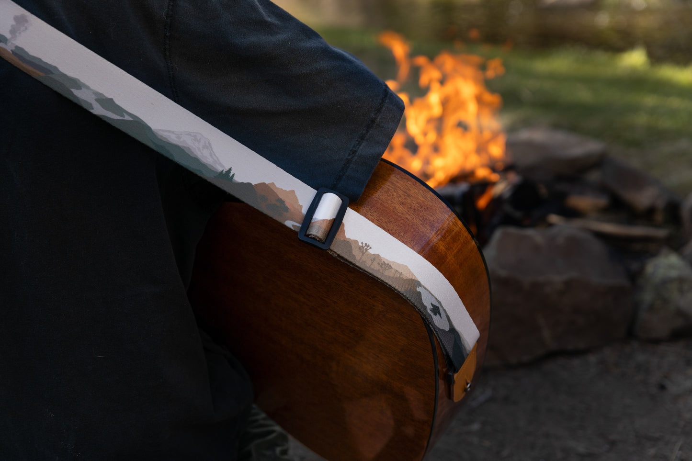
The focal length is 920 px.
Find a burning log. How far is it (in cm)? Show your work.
Position in the image: (613, 228)
Opposite edges: (548, 219), (670, 235)
Apparent size = √((670 − 548)² + (235 − 219)²) = 123 px
Actual size ≈ 33.1 cm
Distance from the camera = focal length × actual size ÷ apparent size = 920 × 33.1 ÷ 123 = 247.6 cm
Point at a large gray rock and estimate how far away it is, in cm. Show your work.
Position in the image: (553, 293)
Opposite edges: (493, 296), (630, 291)
Apparent size = √((630 − 493)² + (296 − 291)²) = 137 px
Actual size ≈ 32.9 cm
Distance from the camera = focal length × actual size ÷ apparent size = 920 × 32.9 ÷ 137 = 220.9 cm
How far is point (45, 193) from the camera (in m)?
1.375
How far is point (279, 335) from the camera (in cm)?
158.8
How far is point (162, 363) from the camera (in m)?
1.437
